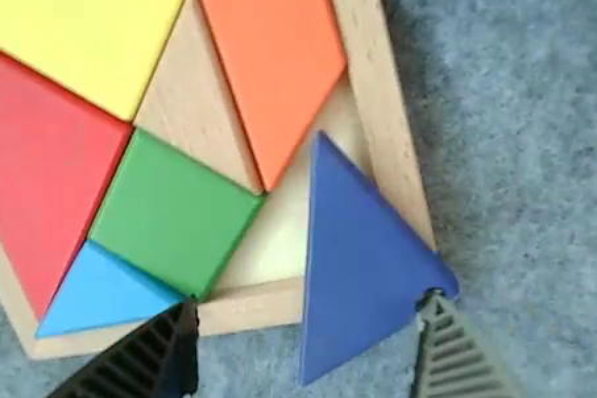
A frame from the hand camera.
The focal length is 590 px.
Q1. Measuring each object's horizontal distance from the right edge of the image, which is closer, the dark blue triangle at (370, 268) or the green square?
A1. the dark blue triangle

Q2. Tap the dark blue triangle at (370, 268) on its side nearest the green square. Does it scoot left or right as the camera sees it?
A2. right

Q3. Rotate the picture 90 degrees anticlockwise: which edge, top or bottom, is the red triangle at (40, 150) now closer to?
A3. bottom

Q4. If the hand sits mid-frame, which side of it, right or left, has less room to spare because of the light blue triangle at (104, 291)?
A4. left

